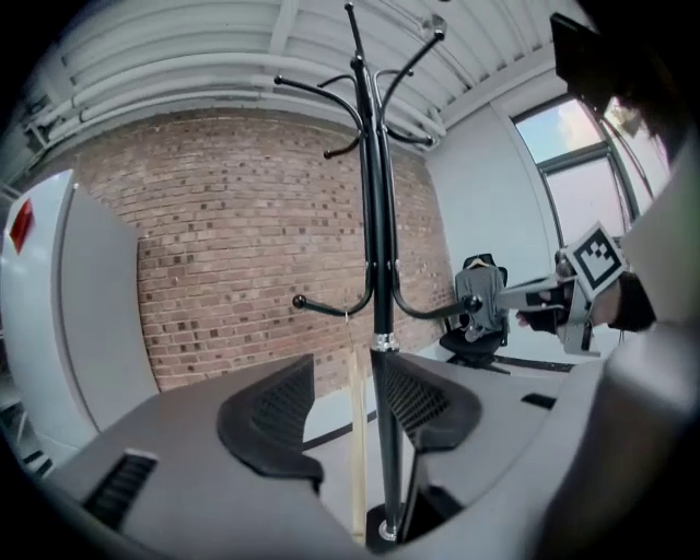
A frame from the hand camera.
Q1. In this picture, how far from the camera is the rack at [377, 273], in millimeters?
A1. The rack at [377, 273] sits about 246 mm away.

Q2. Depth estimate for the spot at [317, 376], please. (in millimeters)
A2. It's roughly 932 mm from the lens.

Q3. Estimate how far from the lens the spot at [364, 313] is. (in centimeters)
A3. Its depth is about 114.1 cm.

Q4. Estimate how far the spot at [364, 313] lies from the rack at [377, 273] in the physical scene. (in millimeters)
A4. Straight line: 932 mm.

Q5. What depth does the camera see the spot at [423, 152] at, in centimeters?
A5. It's roughly 172.1 cm from the lens.

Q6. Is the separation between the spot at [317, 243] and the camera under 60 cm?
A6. No

